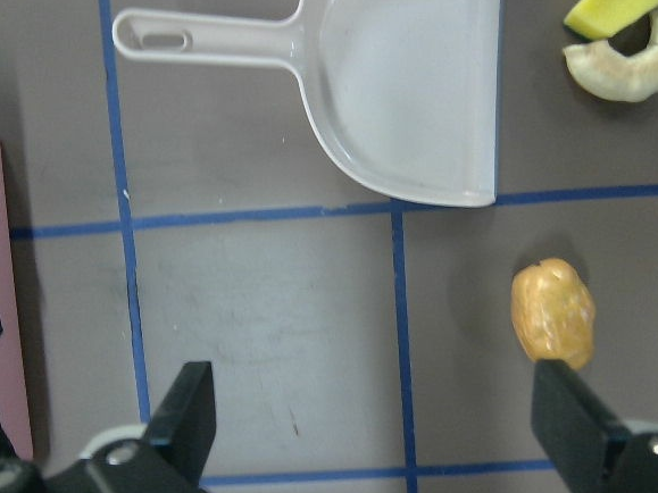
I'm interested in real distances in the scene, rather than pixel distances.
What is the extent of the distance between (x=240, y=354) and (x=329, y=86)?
24.9cm

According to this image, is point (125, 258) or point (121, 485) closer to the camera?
point (121, 485)

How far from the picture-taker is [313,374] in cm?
48.0

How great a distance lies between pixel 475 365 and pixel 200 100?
335mm

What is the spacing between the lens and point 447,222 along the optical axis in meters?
0.461

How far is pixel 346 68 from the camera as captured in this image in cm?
44.8

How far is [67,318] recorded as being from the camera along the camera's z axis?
0.485 metres

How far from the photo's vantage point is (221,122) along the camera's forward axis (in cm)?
46.0

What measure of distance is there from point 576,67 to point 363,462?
0.386 metres

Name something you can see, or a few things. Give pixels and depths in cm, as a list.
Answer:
- dustpan (406, 90): 44.7 cm

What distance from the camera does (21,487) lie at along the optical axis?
0.088 metres

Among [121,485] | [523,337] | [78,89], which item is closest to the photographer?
[121,485]

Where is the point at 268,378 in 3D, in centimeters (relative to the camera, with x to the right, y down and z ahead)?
(-5.5, 12.0, 48.3)

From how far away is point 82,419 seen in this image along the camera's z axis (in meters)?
0.495

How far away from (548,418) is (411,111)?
0.352m

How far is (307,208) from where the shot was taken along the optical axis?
465mm

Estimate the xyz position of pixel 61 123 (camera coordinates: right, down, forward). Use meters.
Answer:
(-0.233, -0.108, 0.467)

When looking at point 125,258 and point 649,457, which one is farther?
point 125,258
